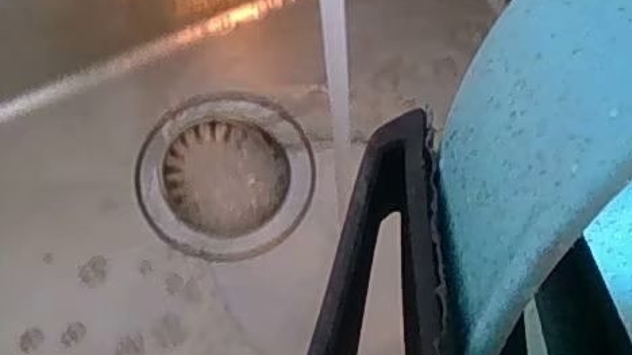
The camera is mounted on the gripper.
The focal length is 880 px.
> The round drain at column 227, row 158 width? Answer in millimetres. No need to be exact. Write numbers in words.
one hundred seventeen millimetres
